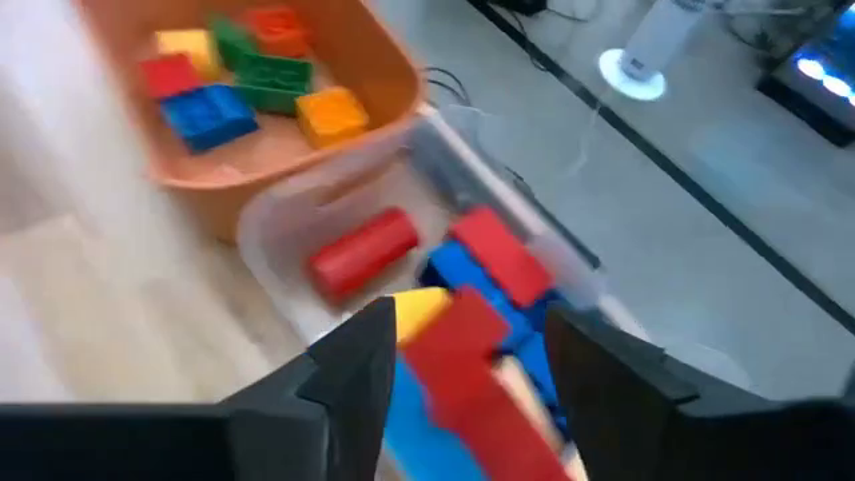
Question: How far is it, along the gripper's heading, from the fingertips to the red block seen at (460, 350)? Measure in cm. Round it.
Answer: 7

